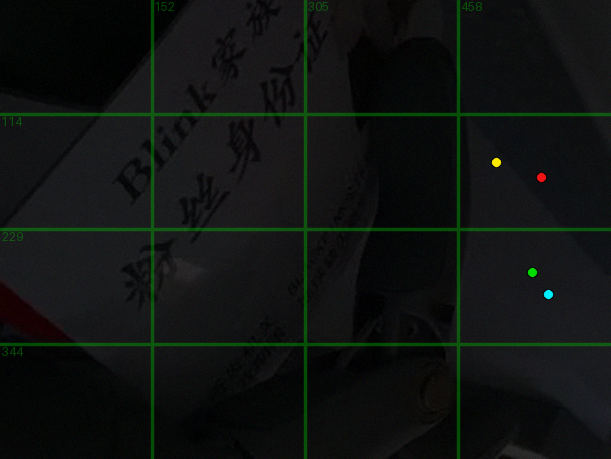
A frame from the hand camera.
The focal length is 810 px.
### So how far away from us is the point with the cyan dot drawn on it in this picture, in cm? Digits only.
226

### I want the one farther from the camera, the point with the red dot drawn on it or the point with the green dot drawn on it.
point with the green dot drawn on it

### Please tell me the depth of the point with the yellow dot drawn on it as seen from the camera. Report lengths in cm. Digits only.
177

